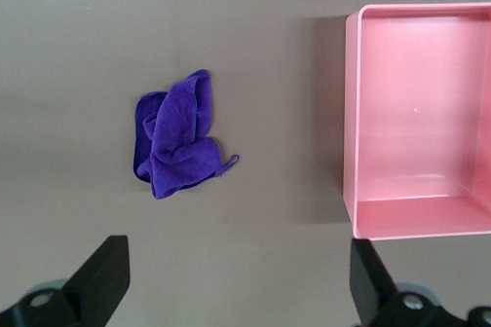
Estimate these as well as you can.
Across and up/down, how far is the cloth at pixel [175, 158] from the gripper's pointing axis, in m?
0.117 meters left, 0.054 meters down.
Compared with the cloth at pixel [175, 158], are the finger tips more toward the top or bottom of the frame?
Bottom.
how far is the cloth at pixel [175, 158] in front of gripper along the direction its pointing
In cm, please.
36.9 centimeters.
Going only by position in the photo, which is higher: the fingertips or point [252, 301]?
The fingertips.
